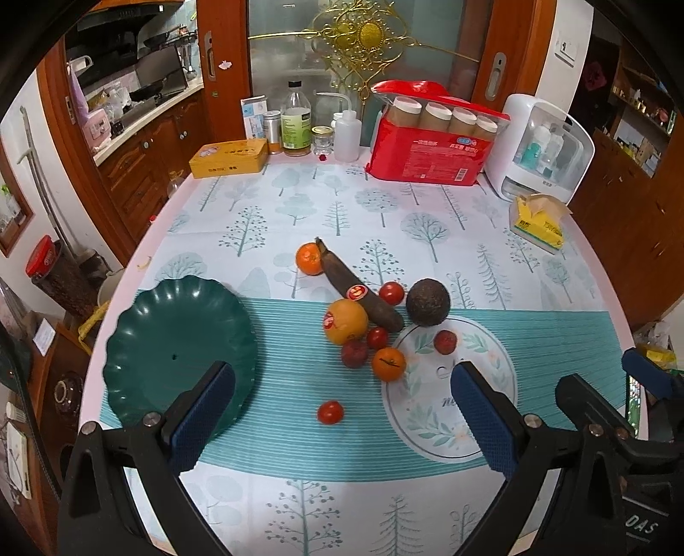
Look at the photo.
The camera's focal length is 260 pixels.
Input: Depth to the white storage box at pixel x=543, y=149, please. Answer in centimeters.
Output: Roughly 46.5 cm from the viewpoint.
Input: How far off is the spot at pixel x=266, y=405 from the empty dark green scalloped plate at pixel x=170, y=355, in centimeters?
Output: ~14.7 cm
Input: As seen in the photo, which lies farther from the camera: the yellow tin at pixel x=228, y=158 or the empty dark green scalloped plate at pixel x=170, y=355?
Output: The yellow tin, by depth.
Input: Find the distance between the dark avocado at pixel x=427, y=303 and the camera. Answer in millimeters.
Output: I'd estimate 308 mm.
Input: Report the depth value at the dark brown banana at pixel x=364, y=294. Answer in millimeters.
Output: Roughly 332 mm from the viewpoint.
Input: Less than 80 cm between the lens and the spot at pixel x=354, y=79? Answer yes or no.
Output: Yes
